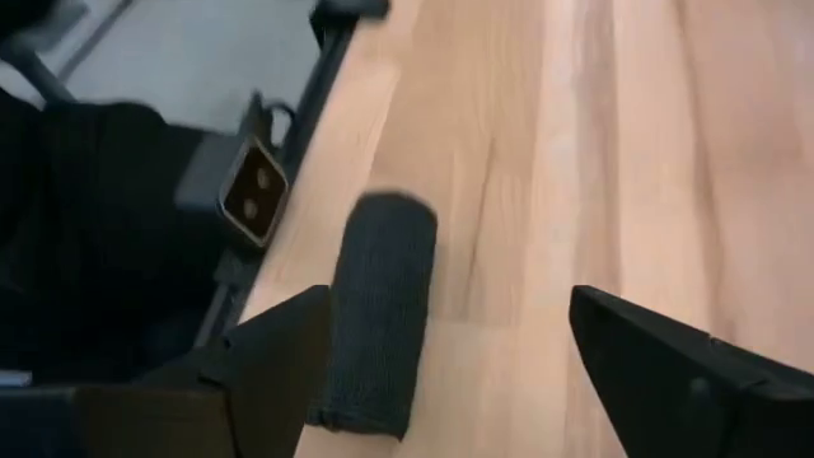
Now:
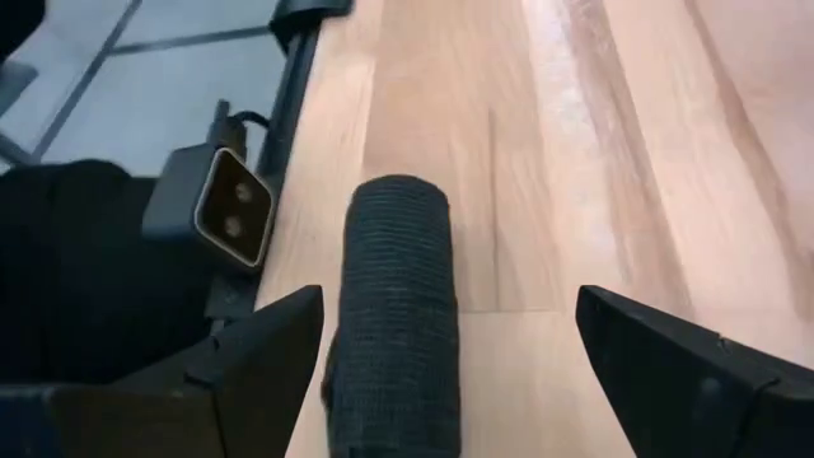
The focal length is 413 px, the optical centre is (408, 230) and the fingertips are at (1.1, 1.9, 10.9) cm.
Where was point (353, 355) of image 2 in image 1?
[333, 338]
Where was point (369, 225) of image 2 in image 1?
[365, 233]
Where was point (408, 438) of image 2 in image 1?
[366, 411]
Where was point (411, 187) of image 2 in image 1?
[406, 206]
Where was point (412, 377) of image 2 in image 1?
[379, 363]
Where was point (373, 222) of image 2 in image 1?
[368, 230]
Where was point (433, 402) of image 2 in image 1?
[391, 387]
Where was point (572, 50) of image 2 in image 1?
[578, 97]
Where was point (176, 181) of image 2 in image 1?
[208, 164]
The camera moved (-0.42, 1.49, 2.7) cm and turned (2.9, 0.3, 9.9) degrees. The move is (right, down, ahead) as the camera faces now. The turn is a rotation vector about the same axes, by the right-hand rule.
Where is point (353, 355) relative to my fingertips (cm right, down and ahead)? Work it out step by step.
Match in image 1: (333, 338)
Lens distortion: small
With the camera's turn undone = (333, 338) rotated by (-2.9, -0.3, -9.9) degrees = (351, 372)
Parallax in y = 372 - 355 = 17 px
Pixels from centre = 372 - 230 = 142 px
Depth = (focal length · move down - pixels from centre · move ahead) / parallax = (413 · 1.49 - 142 · 2.7) / 17 = (615.37 - 383.4) / 17 = 231.97 / 17 = 13.6 cm
Right of the camera = (x - centre x) · depth / focal length = (353 - 408) · 13.6 / 413 = -1.8 cm
Down from the camera = (y - centre y) · depth / focal length = (355 - 230) · 13.6 / 413 = 4.1 cm
From the fingertips = (right, down, depth) - fingertips = (-1.8, 4.1, 13.6) - (1.1, 1.9, 10.9) = (-2.9, 2.2, 2.7) cm
Would the fingertips close on that exact spot? no
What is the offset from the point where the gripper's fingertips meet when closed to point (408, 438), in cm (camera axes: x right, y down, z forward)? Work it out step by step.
Match in image 1: (366, 411)
Lens distortion: small, but the point shifts too little to triangulate reliably
Depth by eye ≈ 13.3 cm
Right of the camera = (x - centre x) · depth / focal length = (408 - 408) · 13.3 / 413 = 0.0 cm
Down from the camera = (y - centre y) · depth / focal length = (438 - 230) · 13.3 / 413 = 6.7 cm
From the fingertips = (right, down, depth) - fingertips = (0.0, 6.7, 13.3) - (1.1, 1.9, 10.9) = (-1.1, 4.8, 2.4) cm
Would the fingertips close on that exact spot? no
